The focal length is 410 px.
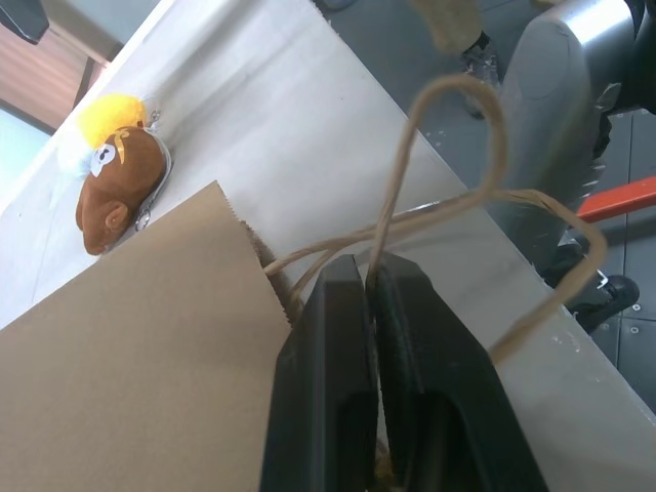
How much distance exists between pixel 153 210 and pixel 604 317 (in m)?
0.709

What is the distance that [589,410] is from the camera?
0.351 feet

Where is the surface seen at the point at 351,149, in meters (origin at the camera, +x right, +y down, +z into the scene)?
(0.010, -0.052, 0.214)

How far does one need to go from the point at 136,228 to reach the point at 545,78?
34.0 centimetres

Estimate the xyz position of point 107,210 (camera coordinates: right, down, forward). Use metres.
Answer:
(-0.188, -0.032, 0.334)

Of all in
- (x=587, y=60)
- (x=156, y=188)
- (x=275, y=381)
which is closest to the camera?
(x=275, y=381)

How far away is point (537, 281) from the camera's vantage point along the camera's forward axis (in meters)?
0.127

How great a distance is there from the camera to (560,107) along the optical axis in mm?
296

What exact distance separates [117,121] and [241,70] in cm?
13.8

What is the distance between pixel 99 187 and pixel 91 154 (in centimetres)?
8.4

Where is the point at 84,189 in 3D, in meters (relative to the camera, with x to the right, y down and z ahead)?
(-0.210, -0.051, 0.340)

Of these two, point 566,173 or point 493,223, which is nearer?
point 493,223

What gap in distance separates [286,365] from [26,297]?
51.5 cm

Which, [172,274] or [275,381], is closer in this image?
[275,381]

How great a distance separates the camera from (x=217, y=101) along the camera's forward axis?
0.352 metres

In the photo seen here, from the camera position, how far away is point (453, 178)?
0.522ft

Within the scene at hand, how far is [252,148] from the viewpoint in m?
0.278

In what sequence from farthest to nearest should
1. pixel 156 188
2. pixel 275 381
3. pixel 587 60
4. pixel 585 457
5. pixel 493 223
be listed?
pixel 156 188, pixel 587 60, pixel 493 223, pixel 585 457, pixel 275 381

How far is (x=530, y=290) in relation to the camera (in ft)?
0.416

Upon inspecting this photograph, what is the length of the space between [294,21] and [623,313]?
77.6 cm

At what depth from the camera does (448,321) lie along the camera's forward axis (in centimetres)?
7.0

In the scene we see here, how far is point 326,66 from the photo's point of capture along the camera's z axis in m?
0.268

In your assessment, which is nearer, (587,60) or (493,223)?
(493,223)
